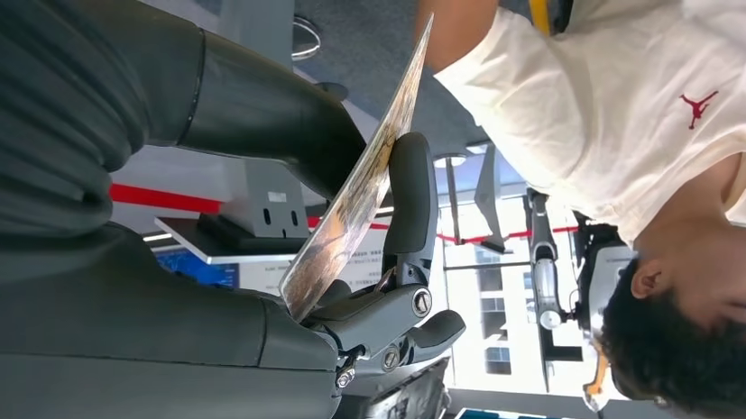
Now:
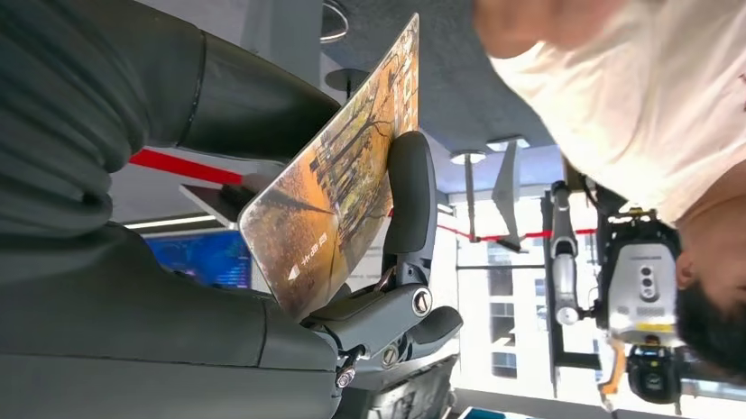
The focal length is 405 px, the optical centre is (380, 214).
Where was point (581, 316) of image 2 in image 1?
[564, 319]
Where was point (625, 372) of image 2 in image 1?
[608, 372]
